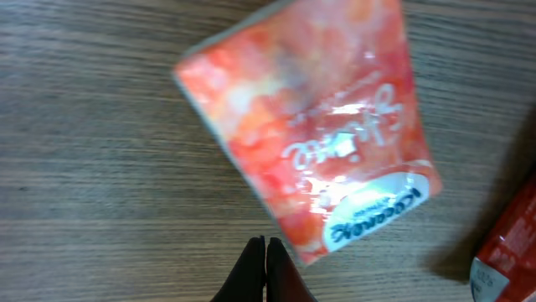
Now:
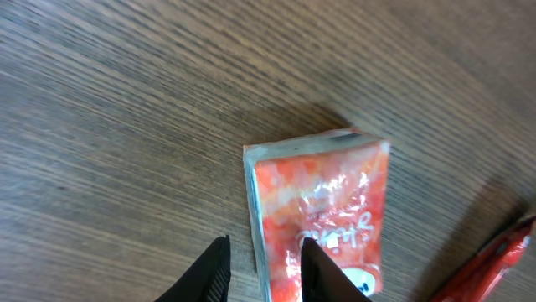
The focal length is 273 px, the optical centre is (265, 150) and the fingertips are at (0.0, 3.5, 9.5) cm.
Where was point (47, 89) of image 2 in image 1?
out of view
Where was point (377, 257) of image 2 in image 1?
[422, 149]
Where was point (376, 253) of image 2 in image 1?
[419, 144]
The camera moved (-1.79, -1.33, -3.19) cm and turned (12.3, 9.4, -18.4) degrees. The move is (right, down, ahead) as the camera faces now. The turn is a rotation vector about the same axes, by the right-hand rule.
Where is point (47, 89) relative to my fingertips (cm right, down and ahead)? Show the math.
Same point in image 1: out of view, so can't triangulate
Estimated depth ≈ 9.5 cm
Right of the camera = (x - centre x) · depth / focal length = (47 - 265) · 9.5 / 273 = -7.6 cm
Down from the camera = (y - centre y) · depth / focal length = (89 - 150) · 9.5 / 273 = -2.1 cm
Offset = (right, down, depth) - fingertips = (-7.6, -2.1, 9.5) - (0.0, 3.5, 9.5) = (-7.6, -5.6, 0.0) cm
Between the fingers? no
